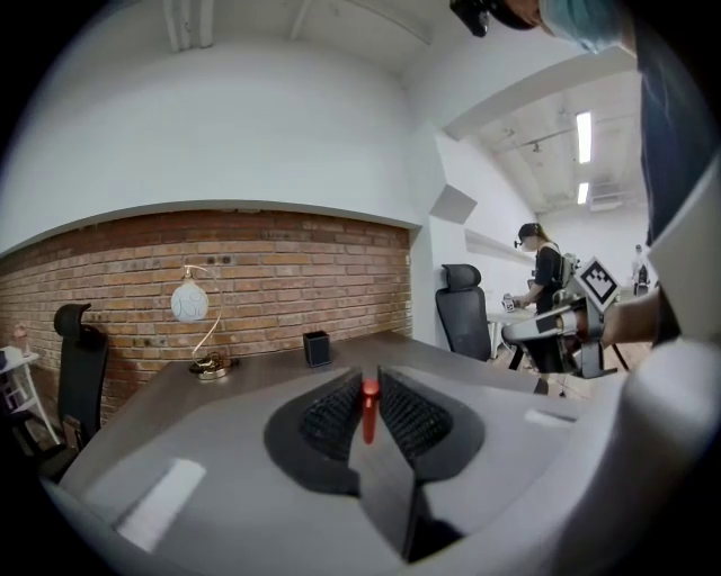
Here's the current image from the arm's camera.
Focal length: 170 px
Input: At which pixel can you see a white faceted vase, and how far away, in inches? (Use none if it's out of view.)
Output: none
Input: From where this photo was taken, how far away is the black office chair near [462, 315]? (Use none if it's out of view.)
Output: 34.3 inches.
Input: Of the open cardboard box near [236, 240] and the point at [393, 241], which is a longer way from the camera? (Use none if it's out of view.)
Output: none
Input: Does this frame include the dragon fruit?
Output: No.
